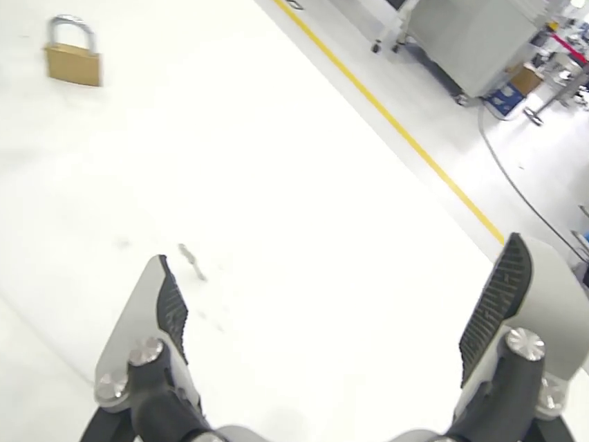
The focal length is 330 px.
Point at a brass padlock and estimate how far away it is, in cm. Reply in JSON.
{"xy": [69, 63], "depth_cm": 29.3}
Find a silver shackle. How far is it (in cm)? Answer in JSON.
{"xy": [78, 23], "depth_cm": 31.4}
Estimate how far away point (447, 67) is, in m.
2.742
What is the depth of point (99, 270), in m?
0.234
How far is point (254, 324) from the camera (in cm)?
26.3
